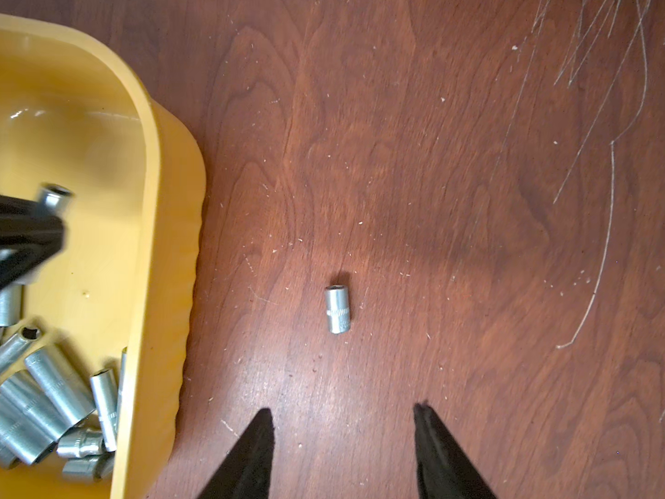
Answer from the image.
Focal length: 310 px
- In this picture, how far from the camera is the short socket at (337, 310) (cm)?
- 17.6 centimetres
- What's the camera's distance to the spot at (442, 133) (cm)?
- 17.5 centimetres
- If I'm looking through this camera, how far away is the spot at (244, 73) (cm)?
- 18.8 centimetres
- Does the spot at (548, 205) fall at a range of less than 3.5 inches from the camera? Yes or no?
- No
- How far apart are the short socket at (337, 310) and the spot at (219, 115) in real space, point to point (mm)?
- 130 millimetres
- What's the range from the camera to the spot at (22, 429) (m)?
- 0.197 metres
